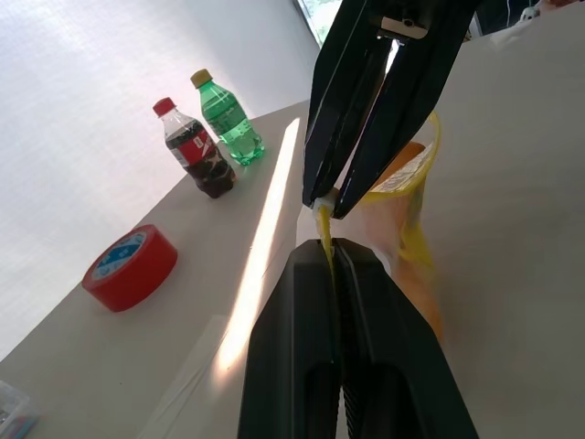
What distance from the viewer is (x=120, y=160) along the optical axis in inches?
33.65

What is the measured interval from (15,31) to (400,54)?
0.883 meters

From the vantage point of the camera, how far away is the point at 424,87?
10.1cm

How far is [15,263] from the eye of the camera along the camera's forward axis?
0.696m

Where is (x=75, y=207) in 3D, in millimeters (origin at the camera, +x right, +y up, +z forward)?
(-471, 33, 781)

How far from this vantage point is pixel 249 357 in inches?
2.53

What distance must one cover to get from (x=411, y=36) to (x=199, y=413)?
27.2 centimetres

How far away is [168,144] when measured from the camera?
1.764 feet

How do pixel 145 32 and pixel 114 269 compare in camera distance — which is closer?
pixel 114 269

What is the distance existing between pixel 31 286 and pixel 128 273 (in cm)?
41.9

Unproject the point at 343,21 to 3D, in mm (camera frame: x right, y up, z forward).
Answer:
(15, 57, 102)

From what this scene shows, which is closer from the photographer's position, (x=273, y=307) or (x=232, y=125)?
(x=273, y=307)

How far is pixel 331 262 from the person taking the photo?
86 mm

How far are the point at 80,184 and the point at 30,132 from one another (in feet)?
0.443

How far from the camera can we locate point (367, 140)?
0.335ft

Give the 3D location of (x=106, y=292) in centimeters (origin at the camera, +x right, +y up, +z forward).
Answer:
(-23.2, -8.7, 44.9)

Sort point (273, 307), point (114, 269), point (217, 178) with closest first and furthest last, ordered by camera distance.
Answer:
point (273, 307) < point (114, 269) < point (217, 178)

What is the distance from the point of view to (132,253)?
1.522 feet

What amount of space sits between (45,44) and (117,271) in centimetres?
59.0

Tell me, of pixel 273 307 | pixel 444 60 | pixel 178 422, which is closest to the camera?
pixel 273 307

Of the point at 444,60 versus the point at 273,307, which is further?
the point at 444,60

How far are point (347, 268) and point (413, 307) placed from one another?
0.015 meters

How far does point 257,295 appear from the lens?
0.337 meters
